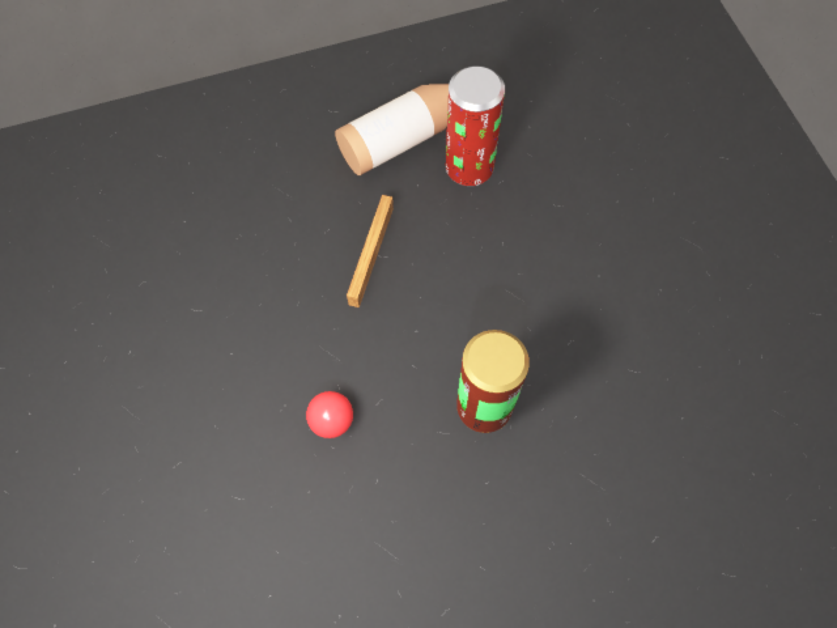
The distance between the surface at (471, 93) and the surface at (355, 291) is 219 mm.
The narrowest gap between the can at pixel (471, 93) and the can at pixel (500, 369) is 219 mm.
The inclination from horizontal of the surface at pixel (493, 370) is 0°.
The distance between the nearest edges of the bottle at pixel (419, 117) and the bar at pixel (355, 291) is 36 mm.
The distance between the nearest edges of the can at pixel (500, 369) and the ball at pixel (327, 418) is 98 mm.
